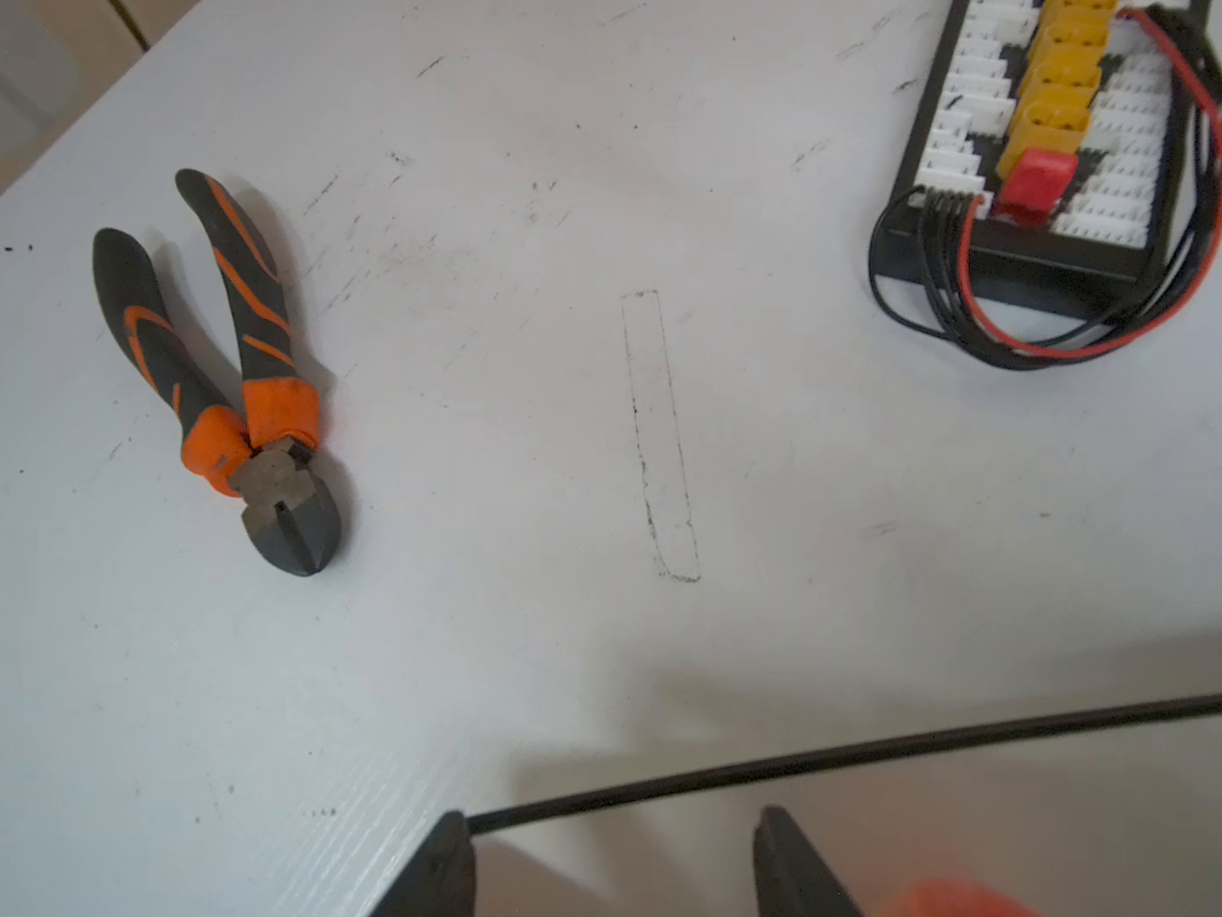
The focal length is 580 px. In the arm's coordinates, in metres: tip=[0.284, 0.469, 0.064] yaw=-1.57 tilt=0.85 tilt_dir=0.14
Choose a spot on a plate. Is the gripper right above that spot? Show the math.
Plate: at (935, 746)
Going straight down, the gripper lands at: (637, 812)
Offset right in the picture ≈ 0.066 m
Offset up in the picture ≈ 0.013 m
Picture right, in the arm's axes = (cos(yaw), sin(yaw)) = (cos(-1.57), sin(-1.57)) = (0.001, -1.000)
Picture up, in the arm's axes = (-sin(yaw), cos(yaw)) = (1.000, 0.001)
Move = offset right × picture right + offset up × picture up = 0.066 × (0.001, -1.000) + 0.013 × (1.000, 0.001) = (0.013, -0.066) m
New position = tip + move = (0.284, 0.469) + (0.013, -0.066) = (0.297, 0.403) m
Distance to move = √(0.013² + (-0.066)²) = 0.067 m
Lined up (within 0.02 m)? 0.067 ≥ 0.02, so no
